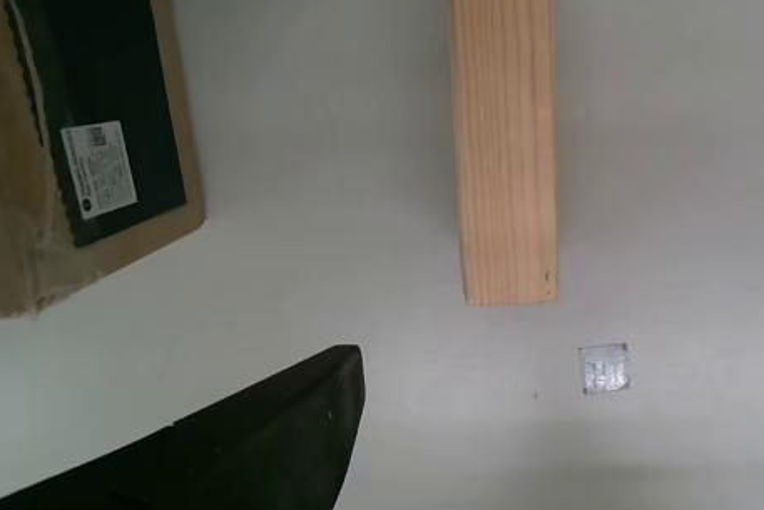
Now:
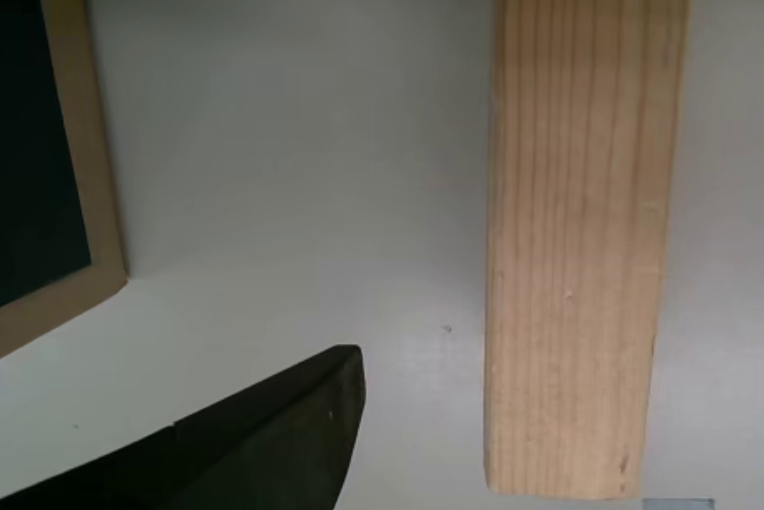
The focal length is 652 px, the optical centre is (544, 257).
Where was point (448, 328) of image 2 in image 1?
[432, 234]
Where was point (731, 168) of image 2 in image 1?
[609, 106]
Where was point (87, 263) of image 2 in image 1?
[183, 203]
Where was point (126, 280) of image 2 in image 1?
[204, 219]
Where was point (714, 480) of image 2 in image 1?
[625, 329]
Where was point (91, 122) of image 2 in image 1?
[181, 108]
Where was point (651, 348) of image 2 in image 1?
[555, 200]
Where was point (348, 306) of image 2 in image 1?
[362, 225]
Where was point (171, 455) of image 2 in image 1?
on the gripper
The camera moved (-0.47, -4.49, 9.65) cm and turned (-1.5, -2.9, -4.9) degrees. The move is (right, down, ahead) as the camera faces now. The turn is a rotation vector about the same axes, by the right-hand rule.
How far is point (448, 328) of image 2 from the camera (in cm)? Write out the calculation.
Same point in image 1: (432, 234)
Lens distortion: small
Corrected for the turn = (432, 234) rotated by (1.5, 2.9, 4.9) degrees = (469, 209)
Parallax in y = 209 - 328 = -119 px
Pixels from centre = 209 - 257 = -48 px
Depth = (focal length * move down - pixels from centre * move ahead) / parallax = (652 * (-4.49) - (-48) * 9.65) / (-119) = (-2927.48 - (-463.2)) / (-119) = -2464.28 / (-119) = 20.7 cm
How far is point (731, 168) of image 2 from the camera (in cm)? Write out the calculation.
Same point in image 1: (609, 106)
Lens distortion: small
Corrected for the turn = (609, 106) rotated by (1.5, 2.9, 4.9) degrees = (657, 94)
Parallax in x = 657 - 731 = -74 px
Pixels from centre = 657 - 544 = 113 px
Depth = (focal length * move right - pixels from centre * move ahead) / parallax = (652 * (-0.47) - 113 * 9.65) / (-74) = (-306.44 - 1090.45) / (-74) = -1396.89 / (-74) = 18.9 cm
